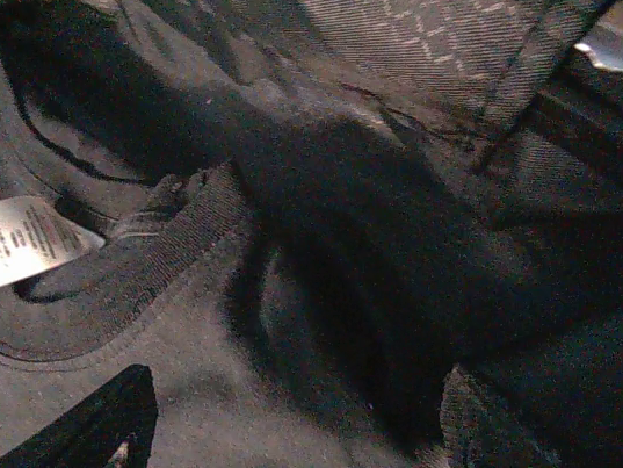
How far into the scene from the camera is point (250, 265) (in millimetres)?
131

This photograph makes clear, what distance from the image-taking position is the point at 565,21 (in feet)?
0.241

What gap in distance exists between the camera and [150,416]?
0.302 ft

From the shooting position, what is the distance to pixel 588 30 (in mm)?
74

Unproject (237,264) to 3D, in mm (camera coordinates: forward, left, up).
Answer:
(130, 21, -9)

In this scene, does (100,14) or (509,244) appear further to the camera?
(100,14)

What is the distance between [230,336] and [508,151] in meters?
0.082

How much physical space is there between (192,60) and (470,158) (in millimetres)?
140

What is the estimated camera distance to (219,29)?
0.182 m

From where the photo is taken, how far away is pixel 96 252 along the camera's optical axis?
0.546ft

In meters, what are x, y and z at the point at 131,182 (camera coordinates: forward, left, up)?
(0.176, 0.071, 0.020)

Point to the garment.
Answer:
(303,342)

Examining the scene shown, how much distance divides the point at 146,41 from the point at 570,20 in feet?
0.642

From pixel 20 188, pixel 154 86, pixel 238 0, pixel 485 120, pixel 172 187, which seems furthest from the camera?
pixel 154 86

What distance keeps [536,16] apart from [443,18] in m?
0.015

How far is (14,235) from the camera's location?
167 mm

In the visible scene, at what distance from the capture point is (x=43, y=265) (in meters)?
0.167

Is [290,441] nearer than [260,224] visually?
Yes
